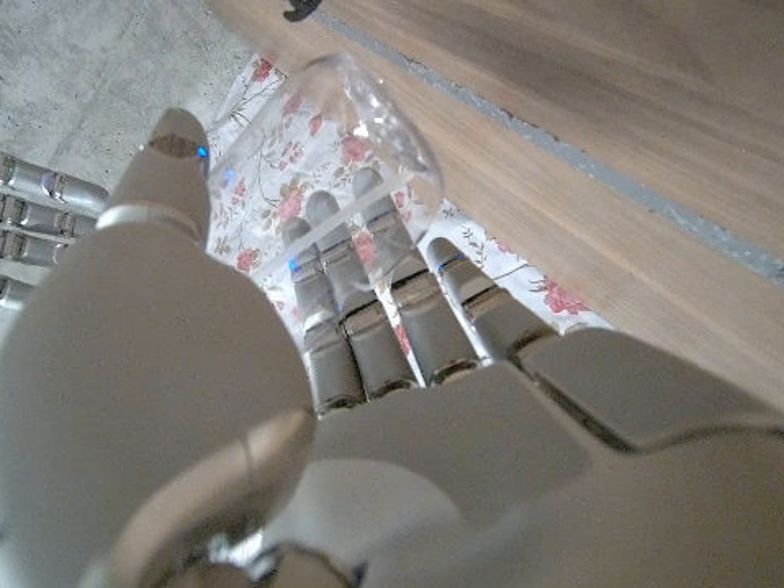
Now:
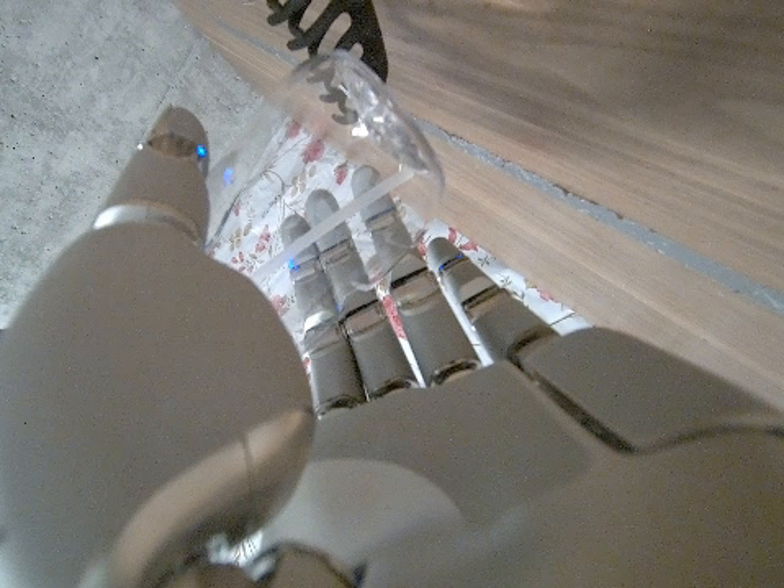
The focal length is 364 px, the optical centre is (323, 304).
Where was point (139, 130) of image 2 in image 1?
[101, 61]
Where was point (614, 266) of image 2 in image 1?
[556, 200]
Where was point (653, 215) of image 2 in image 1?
[584, 133]
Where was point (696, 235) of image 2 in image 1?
[619, 151]
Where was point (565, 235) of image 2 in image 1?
[515, 170]
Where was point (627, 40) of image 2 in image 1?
out of view
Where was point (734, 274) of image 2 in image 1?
[649, 192]
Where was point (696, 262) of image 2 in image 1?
[620, 184]
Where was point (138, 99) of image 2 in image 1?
[98, 25]
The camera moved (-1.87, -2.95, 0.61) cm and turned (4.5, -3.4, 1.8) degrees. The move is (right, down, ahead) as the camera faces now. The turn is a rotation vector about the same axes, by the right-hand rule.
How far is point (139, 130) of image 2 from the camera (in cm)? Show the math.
Same point in image 1: (101, 61)
Lens distortion: small, but non-square pixels can throw off triangulation
Depth ≈ 72.9 cm
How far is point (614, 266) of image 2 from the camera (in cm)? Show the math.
Same point in image 1: (556, 200)
Lens distortion: small, but non-square pixels can throw off triangulation
Depth ≈ 24.9 cm
